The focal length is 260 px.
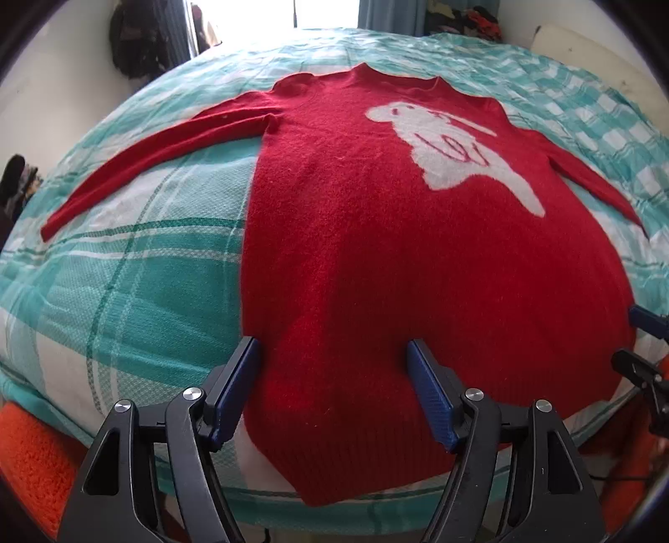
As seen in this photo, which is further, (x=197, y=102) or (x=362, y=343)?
(x=197, y=102)

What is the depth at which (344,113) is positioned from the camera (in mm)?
232

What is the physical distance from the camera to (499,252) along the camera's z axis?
0.426 feet

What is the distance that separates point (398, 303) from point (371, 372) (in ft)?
0.110

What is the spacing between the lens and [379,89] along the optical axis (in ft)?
0.962

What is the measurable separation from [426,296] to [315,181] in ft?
0.316

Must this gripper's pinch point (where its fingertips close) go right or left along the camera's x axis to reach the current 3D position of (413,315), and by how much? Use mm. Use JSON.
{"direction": "right", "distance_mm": 37}

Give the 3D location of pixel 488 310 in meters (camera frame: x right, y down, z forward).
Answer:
(0.080, 0.017, 0.113)

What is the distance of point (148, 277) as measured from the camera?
12.4 cm

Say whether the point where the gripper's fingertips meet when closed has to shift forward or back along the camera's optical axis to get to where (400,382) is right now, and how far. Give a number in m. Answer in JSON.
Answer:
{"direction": "back", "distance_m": 0.032}

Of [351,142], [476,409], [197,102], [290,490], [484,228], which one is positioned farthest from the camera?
[197,102]

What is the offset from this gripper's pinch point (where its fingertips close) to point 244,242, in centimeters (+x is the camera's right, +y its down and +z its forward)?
(-4.6, -5.3, 0.2)

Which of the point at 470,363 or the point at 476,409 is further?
the point at 470,363

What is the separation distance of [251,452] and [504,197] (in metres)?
0.225

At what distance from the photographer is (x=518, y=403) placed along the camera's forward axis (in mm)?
98

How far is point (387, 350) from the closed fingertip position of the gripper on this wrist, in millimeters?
36

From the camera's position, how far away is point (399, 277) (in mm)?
121

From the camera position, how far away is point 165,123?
26.6cm

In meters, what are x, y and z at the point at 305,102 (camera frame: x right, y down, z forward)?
(-0.031, -0.202, 0.251)

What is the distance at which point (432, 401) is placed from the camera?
0.078 meters

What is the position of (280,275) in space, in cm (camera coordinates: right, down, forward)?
(-2.4, 0.0, 12.0)

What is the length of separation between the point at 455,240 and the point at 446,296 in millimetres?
38

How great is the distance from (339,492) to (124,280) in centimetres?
16.7

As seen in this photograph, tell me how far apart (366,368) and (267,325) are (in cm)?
4.6

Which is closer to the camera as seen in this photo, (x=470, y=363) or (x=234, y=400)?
(x=234, y=400)

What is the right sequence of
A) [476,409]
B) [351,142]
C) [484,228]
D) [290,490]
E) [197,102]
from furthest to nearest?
[197,102]
[351,142]
[484,228]
[290,490]
[476,409]

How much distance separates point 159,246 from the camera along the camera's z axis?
0.136m
